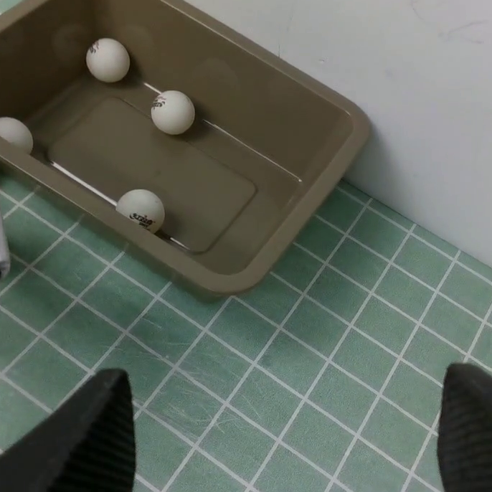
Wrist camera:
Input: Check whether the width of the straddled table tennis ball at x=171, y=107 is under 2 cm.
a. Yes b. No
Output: b
